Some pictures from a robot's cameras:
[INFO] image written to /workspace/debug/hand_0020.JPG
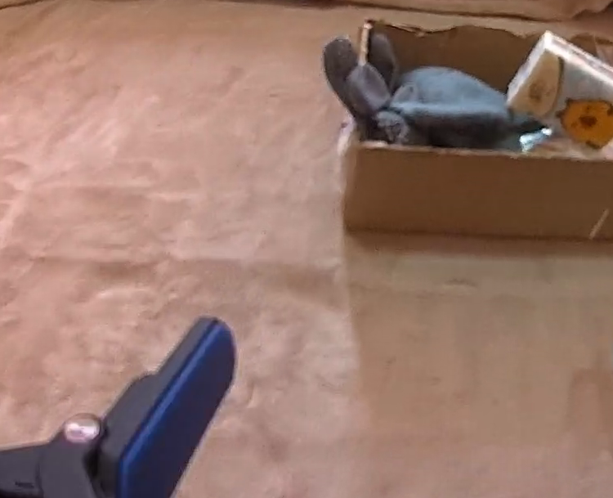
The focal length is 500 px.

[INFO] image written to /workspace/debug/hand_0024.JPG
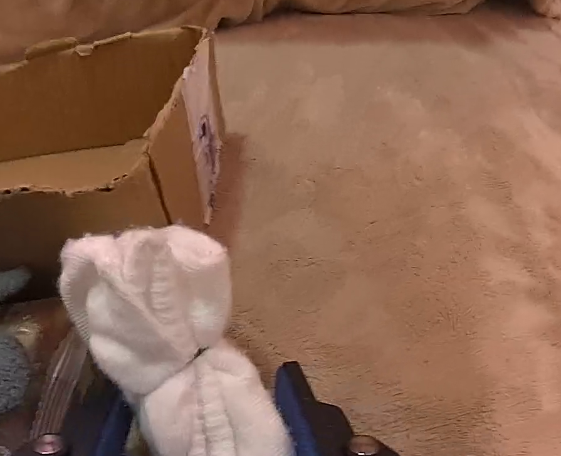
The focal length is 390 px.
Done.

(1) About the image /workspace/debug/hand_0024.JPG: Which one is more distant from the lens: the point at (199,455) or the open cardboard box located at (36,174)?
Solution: That's the open cardboard box located at (36,174).
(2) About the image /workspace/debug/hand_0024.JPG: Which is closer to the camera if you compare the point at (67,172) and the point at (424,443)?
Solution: The point at (424,443) sits closer.
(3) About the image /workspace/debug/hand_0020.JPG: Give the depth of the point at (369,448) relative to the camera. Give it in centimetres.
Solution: About 22.0 centimetres.
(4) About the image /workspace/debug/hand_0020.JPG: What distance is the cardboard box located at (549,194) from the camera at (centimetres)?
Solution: About 23.0 centimetres from the camera.
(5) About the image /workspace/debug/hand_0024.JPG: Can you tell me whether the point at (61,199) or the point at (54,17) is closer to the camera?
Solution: It's the point at (61,199).
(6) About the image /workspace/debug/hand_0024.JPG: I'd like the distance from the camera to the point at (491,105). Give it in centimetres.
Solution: It's about 23.7 centimetres away.
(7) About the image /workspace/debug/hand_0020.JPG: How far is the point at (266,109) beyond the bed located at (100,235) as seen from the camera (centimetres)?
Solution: Approximately 5.9 centimetres.
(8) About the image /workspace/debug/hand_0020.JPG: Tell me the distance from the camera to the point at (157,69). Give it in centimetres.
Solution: Maybe 39.9 centimetres.
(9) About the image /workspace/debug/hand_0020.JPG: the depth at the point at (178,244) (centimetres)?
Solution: The point at (178,244) sits about 28.3 centimetres away.
